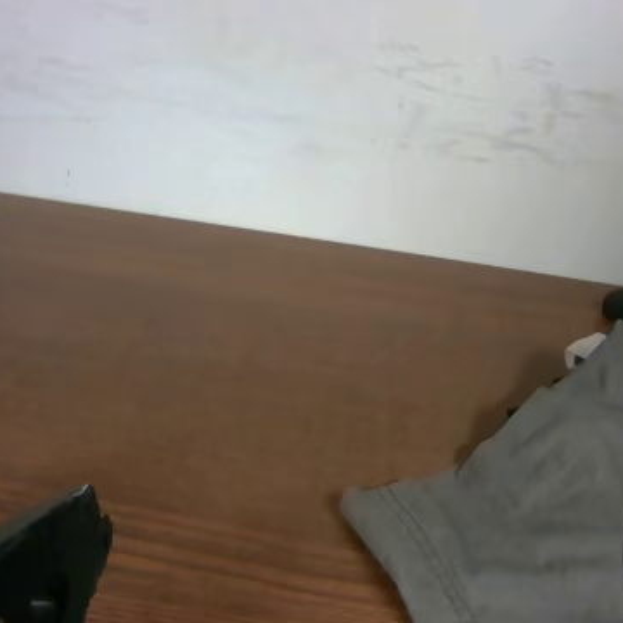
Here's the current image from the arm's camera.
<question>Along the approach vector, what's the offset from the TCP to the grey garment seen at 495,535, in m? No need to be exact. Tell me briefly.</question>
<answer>Approximately 0.14 metres.</answer>
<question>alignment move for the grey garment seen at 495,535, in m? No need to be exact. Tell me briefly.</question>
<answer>Translate 0.07 metres to the right and 0.15 metres down.</answer>
